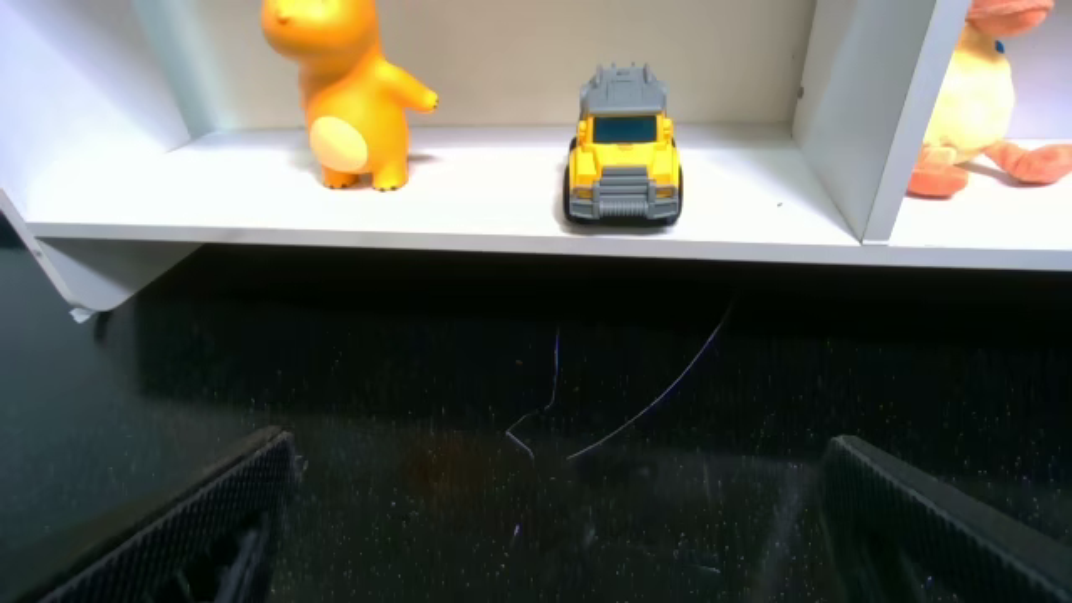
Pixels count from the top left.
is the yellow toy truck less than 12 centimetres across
yes
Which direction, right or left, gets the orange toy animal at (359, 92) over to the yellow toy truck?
right
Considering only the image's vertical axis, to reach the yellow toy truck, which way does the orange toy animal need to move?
down
